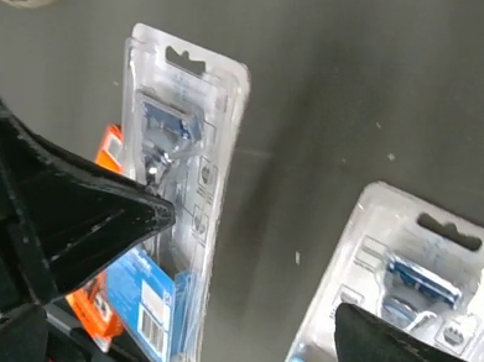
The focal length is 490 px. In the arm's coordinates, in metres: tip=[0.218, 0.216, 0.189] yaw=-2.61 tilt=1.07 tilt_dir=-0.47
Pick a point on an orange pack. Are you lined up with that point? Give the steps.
Orange pack: at (87, 302)
Where the gripper would land if lowered straight down: (405, 276)
Offset right in the image: about -0.297 m
Offset up in the image: about -0.047 m
Image right, in the arm's axes = (cos(yaw), sin(yaw)) = (cos(-2.61), sin(-2.61)) = (-0.862, -0.507)
Image up, in the arm's axes = (-sin(yaw), cos(yaw)) = (0.507, -0.862)
Move = offset right * image right + offset up * image up = -0.297 * (-0.862, -0.507) + (-0.047) * (0.507, -0.862) = (0.232, 0.191) m
New position = tip + move = (0.218, 0.216) + (0.232, 0.191) = (0.450, 0.407) m
Distance to move = sqrt(0.232^2 + 0.191^2) = 0.301 m
Lined up (within 0.02 m)? 0.301 >= 0.02, so no
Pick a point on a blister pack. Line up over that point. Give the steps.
Blister pack: at (186, 94)
Where the gripper would land if lowered straight down: (405, 276)
Offset right in the image: about -0.069 m
Offset up in the image: about 0.093 m
Image right, in the arm's axes = (cos(yaw), sin(yaw)) = (cos(-2.61), sin(-2.61)) = (-0.862, -0.507)
Image up, in the arm's axes = (-sin(yaw), cos(yaw)) = (0.507, -0.862)
Move = offset right * image right + offset up * image up = -0.069 * (-0.862, -0.507) + 0.093 * (0.507, -0.862) = (0.107, -0.045) m
New position = tip + move = (0.218, 0.216) + (0.107, -0.045) = (0.325, 0.171) m
Distance to move = sqrt(0.107^2 + (-0.045)^2) = 0.116 m
Lined up before the move (within 0.02 m)? 0.116 >= 0.02, so no
